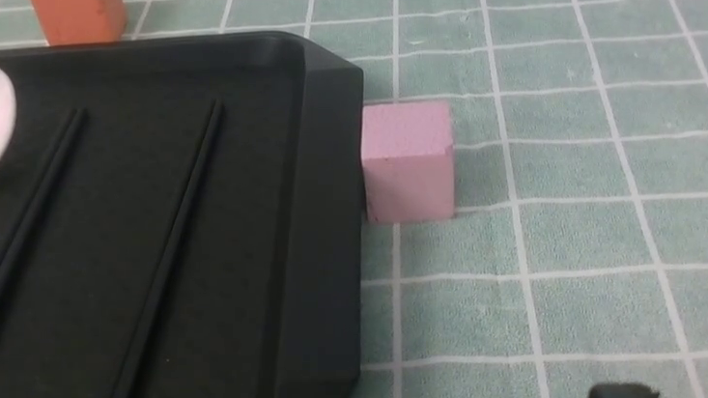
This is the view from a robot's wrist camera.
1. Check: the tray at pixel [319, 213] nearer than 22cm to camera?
no
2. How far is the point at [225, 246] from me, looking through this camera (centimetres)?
36.0cm
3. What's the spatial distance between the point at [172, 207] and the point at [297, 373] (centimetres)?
13.5cm
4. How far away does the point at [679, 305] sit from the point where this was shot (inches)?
12.2in
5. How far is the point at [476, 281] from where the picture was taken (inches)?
13.1in
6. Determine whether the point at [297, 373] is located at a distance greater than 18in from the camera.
no
